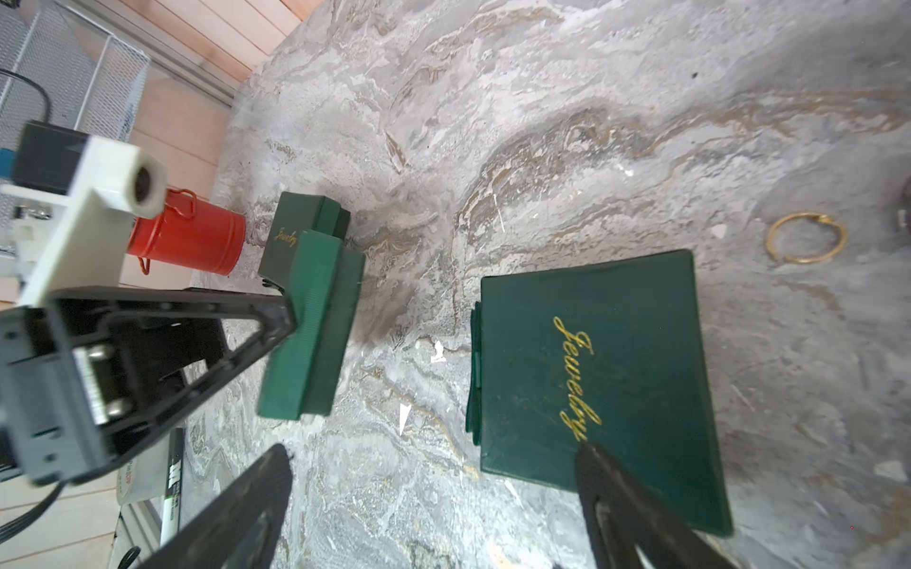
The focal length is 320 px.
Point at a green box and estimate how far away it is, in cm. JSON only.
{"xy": [590, 362], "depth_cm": 12.6}
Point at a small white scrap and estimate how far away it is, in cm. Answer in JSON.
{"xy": [403, 408], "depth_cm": 22.3}
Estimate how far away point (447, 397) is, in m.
0.20
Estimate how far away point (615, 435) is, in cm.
11.6
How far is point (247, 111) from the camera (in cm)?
57.2
